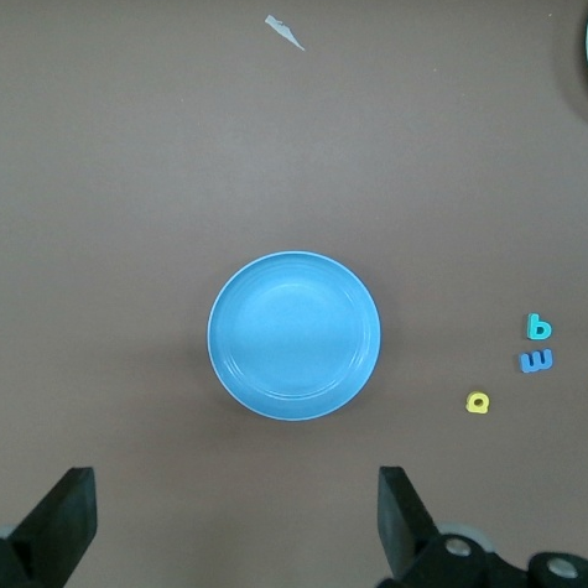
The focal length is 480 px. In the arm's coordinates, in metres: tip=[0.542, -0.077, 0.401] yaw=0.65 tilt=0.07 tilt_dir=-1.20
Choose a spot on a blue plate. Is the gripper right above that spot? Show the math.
Blue plate: pixel (294, 328)
Going straight down, the gripper lands at: (266, 297)
Error right in the picture ≈ 0.032 m
Error up in the picture ≈ -0.037 m
Picture right, in the arm's axes = (cos(yaw), sin(yaw)) = (cos(0.65), sin(0.65)) = (0.796, 0.605)
Picture up, in the arm's axes = (-sin(yaw), cos(yaw)) = (-0.605, 0.796)
Move = error right × picture right + error up × picture up = 0.032 × (0.796, 0.605) + (-0.037) × (-0.605, 0.796) = (0.048, -0.010) m
Target = tip + move = (0.542, -0.077) + (0.048, -0.010) = (0.590, -0.087) m
Length of the move = √(0.048² + (-0.010)²) = 0.049 m
Lined up (within 0.02 m)? 0.049 ≥ 0.02, so no
